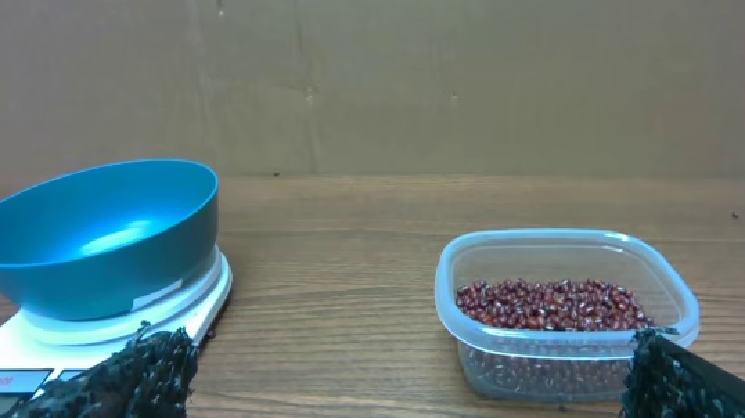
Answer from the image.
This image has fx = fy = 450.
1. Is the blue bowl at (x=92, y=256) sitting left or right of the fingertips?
left
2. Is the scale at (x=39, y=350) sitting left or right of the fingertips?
left
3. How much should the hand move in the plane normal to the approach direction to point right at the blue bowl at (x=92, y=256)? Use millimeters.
left by 203, down by 82
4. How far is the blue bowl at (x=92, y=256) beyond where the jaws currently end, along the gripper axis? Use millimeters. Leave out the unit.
163
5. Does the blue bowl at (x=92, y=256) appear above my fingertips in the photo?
yes
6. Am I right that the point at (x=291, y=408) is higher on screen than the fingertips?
no
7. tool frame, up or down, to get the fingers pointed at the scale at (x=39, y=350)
down
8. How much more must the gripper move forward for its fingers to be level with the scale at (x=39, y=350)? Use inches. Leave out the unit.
6.5
